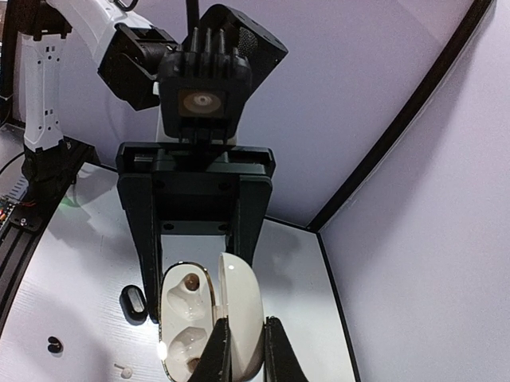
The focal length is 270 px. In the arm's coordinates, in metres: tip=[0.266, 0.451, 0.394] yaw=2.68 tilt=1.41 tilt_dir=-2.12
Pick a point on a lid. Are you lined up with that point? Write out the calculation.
Lid: at (243, 310)
Going straight down, the gripper lands at: (249, 329)
Offset right in the image ≈ -0.006 m
Offset up in the image ≈ 0.004 m
Image right, in the arm's axes = (cos(yaw), sin(yaw)) = (cos(2.68), sin(2.68)) = (-0.895, 0.445)
Image up, in the arm's axes = (-sin(yaw), cos(yaw)) = (-0.445, -0.895)
Move = offset right × image right + offset up × image up = -0.006 × (-0.895, 0.445) + 0.004 × (-0.445, -0.895) = (0.004, -0.006) m
Goal = tip + move = (0.266, 0.451) + (0.004, -0.006) = (0.270, 0.445) m
Length of the move = √(0.004² + (-0.006)²) = 0.007 m
Lined up (within 0.02 m)? 0.007 < 0.02, so yes
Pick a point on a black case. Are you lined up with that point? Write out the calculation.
Black case: at (132, 302)
Going straight down, the gripper lands at: (249, 329)
Offset right in the image ≈ -0.029 m
Offset up in the image ≈ 0.175 m
Image right, in the arm's axes = (cos(yaw), sin(yaw)) = (cos(2.68), sin(2.68)) = (-0.895, 0.445)
Image up, in the arm's axes = (-sin(yaw), cos(yaw)) = (-0.445, -0.895)
Move = offset right × image right + offset up × image up = -0.029 × (-0.895, 0.445) + 0.175 × (-0.445, -0.895) = (-0.052, -0.170) m
Goal = tip + move = (0.266, 0.451) + (-0.052, -0.170) = (0.214, 0.281) m
Length of the move = √((-0.052)² + (-0.170)²) = 0.178 m
Lined up (within 0.02 m)? 0.178 ≥ 0.02, so no
